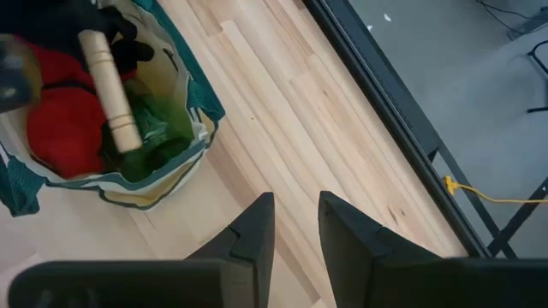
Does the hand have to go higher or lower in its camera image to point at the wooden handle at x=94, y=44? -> up
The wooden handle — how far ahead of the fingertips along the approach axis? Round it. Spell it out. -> fourteen centimetres
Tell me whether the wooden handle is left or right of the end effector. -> left
